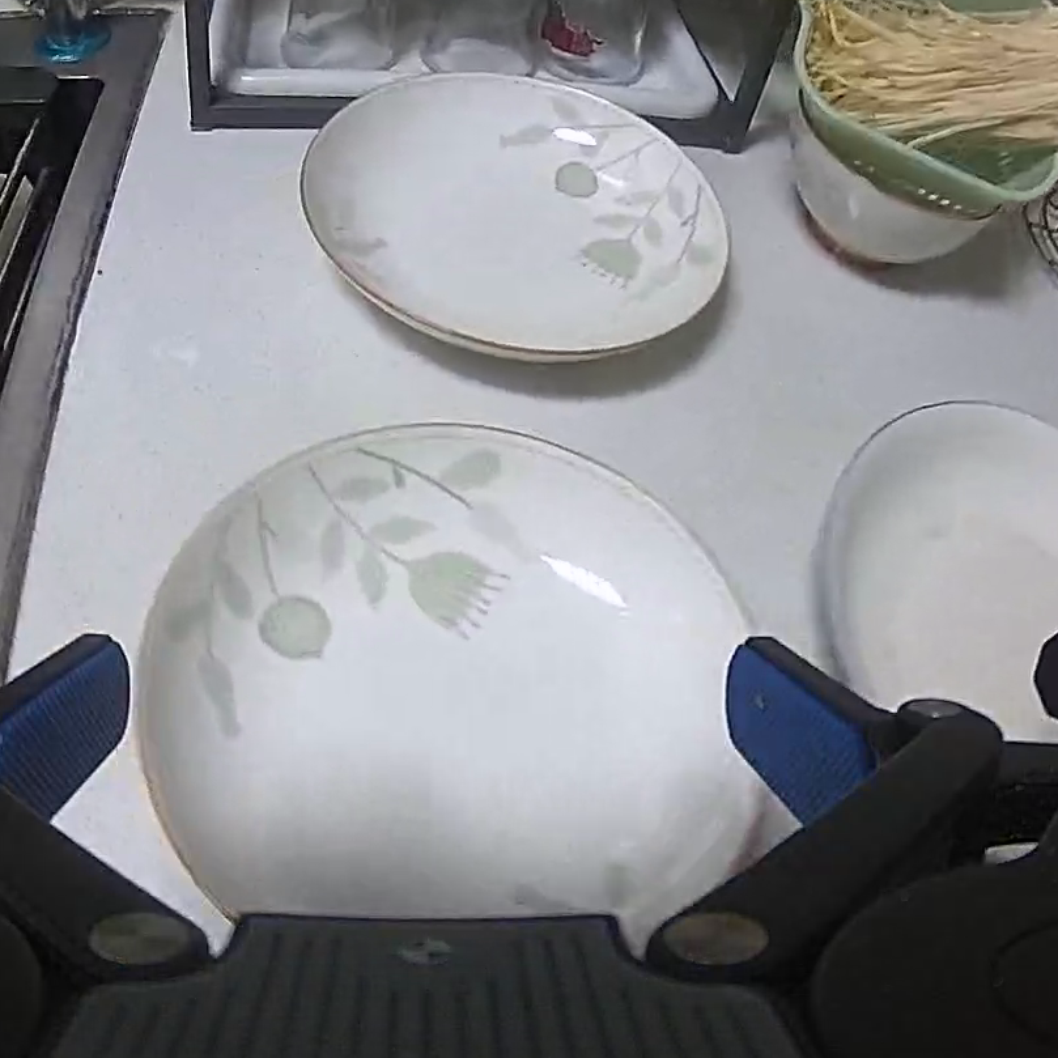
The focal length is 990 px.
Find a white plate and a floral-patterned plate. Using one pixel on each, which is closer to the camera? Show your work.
White plate: at (434, 663), depth ≈ 31.2 cm
Floral-patterned plate: at (514, 215), depth ≈ 44.8 cm
Compare the depths: 31.2 < 44.8
Closer: white plate
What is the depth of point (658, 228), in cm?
43.8
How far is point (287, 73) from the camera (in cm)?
46.4
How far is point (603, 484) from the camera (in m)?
0.323
